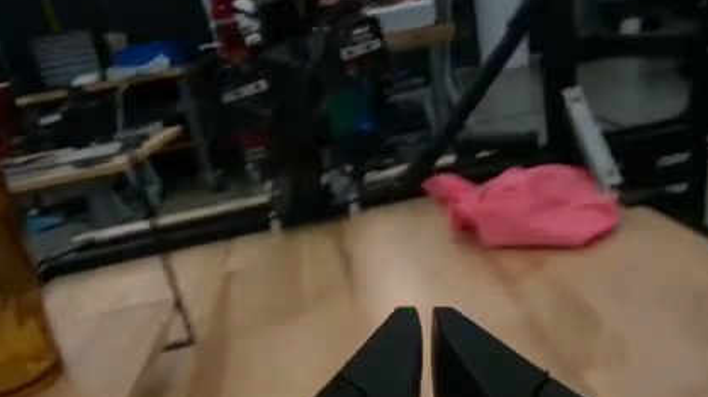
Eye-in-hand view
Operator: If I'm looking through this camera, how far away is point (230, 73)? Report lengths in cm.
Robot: 57.7 cm.
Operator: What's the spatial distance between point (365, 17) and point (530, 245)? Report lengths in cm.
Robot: 29.2 cm.
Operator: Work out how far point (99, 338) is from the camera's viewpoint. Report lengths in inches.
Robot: 17.3 in.
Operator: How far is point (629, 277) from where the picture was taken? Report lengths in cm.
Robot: 46.2 cm.
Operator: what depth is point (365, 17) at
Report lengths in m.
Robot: 0.589 m.
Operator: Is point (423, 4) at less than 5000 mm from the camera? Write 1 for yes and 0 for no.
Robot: 1
